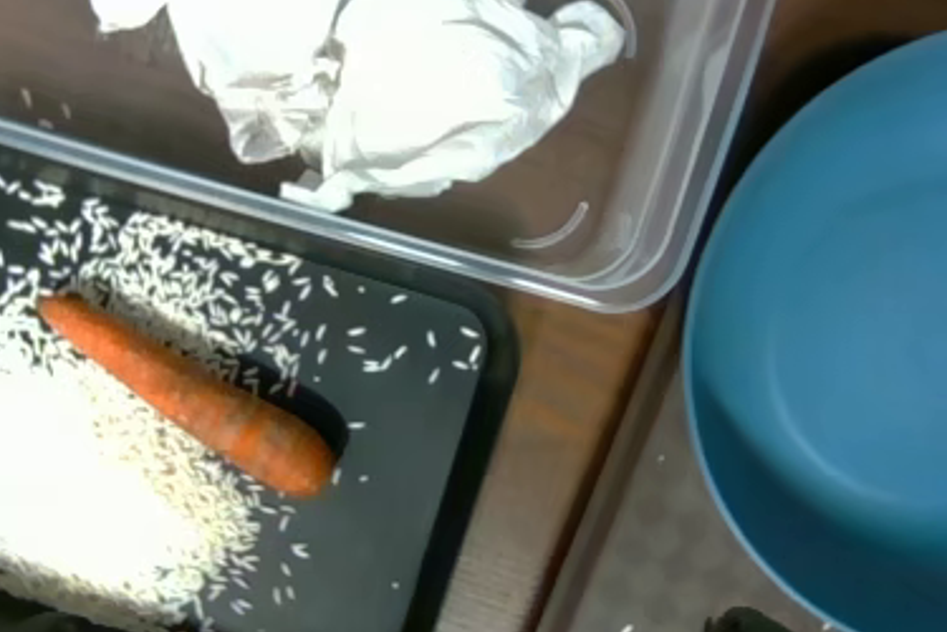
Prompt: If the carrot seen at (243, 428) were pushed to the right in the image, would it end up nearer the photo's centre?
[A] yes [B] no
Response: [A]

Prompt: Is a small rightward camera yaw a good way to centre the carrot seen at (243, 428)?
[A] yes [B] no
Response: [B]

